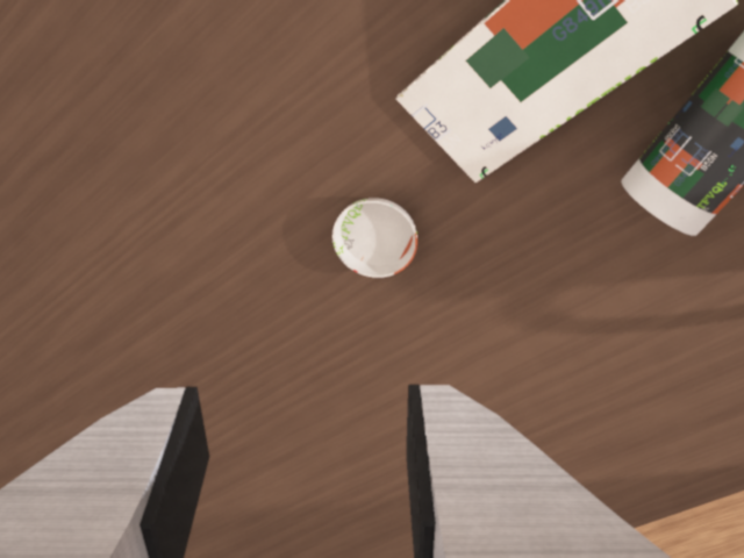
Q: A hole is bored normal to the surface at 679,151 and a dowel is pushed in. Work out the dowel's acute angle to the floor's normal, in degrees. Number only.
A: 49
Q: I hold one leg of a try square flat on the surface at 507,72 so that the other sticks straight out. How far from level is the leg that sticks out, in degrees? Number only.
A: 75
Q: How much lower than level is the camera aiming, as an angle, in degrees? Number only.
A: 59
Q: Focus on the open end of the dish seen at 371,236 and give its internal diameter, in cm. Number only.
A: 5
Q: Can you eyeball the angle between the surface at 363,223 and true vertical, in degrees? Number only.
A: 90
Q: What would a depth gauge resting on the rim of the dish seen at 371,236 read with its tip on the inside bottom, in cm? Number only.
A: 1
